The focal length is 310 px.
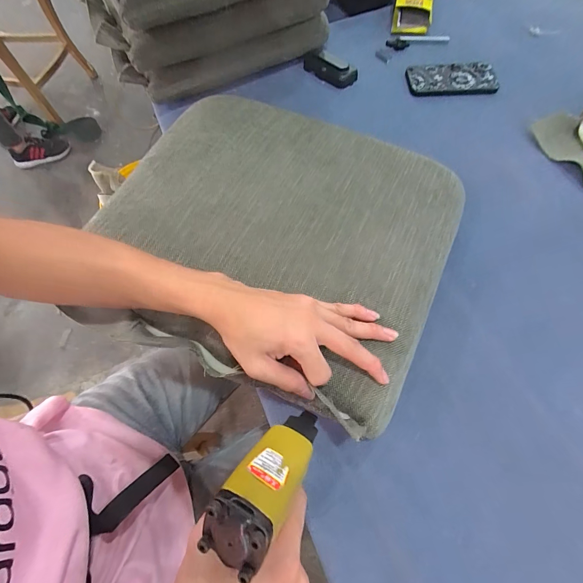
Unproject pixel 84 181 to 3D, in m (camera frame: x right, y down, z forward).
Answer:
(-0.999, -0.532, 1.497)

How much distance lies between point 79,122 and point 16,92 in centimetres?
26.1

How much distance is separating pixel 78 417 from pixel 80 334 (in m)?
0.913

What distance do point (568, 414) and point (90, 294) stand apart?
53.2 centimetres

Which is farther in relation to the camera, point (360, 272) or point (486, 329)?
point (486, 329)

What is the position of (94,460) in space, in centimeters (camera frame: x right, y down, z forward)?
(-23.7, 20.3, 37.2)

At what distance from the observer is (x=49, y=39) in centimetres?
159.3

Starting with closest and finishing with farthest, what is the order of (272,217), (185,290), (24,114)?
(185,290) → (272,217) → (24,114)

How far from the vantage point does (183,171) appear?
1.365 feet

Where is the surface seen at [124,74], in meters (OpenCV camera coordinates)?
(-0.280, -0.366, 0.521)

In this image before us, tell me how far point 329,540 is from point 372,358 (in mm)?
187

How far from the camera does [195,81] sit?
1.779ft

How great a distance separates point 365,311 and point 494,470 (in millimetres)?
219

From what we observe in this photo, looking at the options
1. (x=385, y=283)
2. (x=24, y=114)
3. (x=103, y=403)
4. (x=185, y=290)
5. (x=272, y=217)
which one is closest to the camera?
(x=185, y=290)

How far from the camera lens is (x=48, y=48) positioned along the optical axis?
1.624 meters

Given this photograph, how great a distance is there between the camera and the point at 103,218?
388 millimetres

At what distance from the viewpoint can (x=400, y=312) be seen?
1.117ft

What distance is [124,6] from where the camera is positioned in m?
0.431

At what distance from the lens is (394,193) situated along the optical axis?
1.317 feet

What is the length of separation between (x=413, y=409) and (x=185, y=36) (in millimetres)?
628

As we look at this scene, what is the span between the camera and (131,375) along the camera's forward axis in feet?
1.581

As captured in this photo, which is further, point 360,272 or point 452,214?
point 452,214
